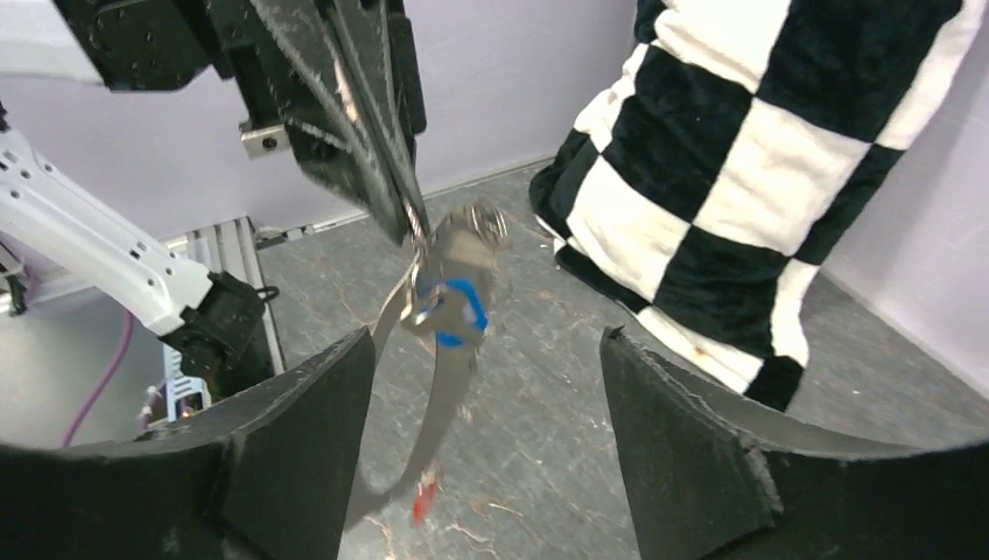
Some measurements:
**If the two were slid sideways, each keeping its distance from the camera, until they overlapped in the picture, which of the blue key @ <477, 306> or the red key @ <423, 499> would be partly hidden?
[A] the blue key [B] the red key**
B

**If someone wrongly assumed the red key @ <423, 499> and the blue key @ <477, 306> were equally far from the camera, would they underestimate or overestimate how big the red key @ <423, 499> is compared with the blue key @ <477, 306>?
[A] overestimate [B] underestimate**
B

